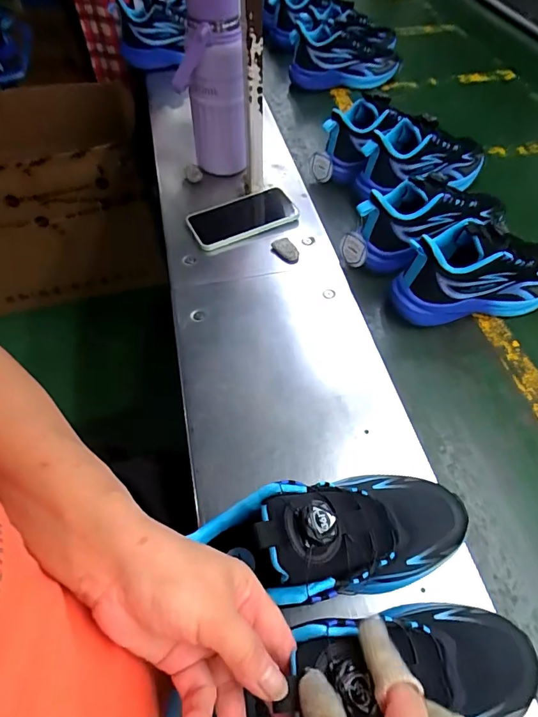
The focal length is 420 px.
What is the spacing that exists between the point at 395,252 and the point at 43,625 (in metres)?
0.55

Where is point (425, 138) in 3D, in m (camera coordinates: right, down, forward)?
(0.235, -0.330, 0.628)

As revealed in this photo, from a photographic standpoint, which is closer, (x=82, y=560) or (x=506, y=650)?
(x=82, y=560)

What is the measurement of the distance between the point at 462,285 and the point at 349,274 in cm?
16.4

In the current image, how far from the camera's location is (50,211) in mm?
1239

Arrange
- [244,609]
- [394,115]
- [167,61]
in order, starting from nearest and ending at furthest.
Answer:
[244,609] → [394,115] → [167,61]

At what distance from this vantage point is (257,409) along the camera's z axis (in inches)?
18.09

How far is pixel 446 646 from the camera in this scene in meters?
0.28

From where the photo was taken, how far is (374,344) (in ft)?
1.74

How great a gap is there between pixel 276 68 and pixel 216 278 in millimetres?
737

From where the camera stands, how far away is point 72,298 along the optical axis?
5.090ft

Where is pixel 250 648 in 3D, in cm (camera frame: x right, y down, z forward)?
(-1.0, 14.9, 21.5)

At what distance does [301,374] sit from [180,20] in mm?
918

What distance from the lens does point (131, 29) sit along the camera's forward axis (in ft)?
3.09

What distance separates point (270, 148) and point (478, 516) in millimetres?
638

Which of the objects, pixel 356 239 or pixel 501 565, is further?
pixel 356 239

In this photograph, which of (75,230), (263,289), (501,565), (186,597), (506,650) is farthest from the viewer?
(75,230)

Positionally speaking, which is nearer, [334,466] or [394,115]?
[334,466]

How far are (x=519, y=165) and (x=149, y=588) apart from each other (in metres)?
0.98

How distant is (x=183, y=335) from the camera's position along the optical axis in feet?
1.73

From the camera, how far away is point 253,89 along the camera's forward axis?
0.55 meters

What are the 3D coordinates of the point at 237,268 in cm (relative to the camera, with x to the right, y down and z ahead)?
(-4.5, -12.7, 59.4)

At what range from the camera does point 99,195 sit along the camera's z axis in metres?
1.23
